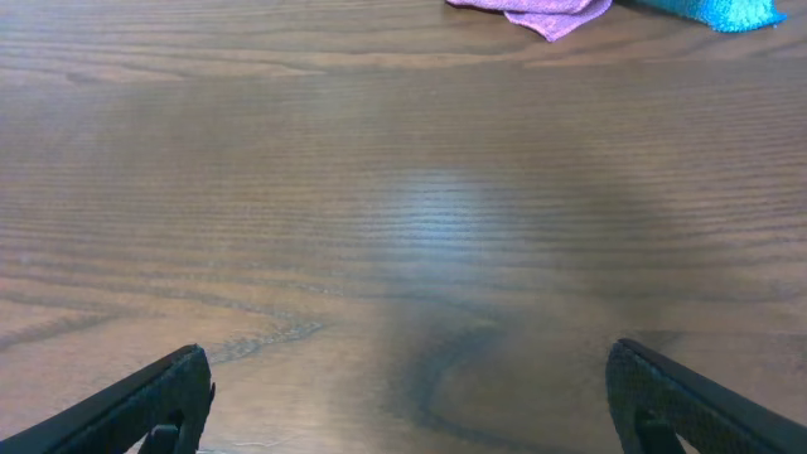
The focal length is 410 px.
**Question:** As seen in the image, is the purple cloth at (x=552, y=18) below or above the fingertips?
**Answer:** Above.

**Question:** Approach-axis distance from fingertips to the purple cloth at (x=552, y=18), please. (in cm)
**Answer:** ~25.2 centimeters.

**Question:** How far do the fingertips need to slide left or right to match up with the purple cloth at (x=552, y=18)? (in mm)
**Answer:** 107 millimeters to the right.

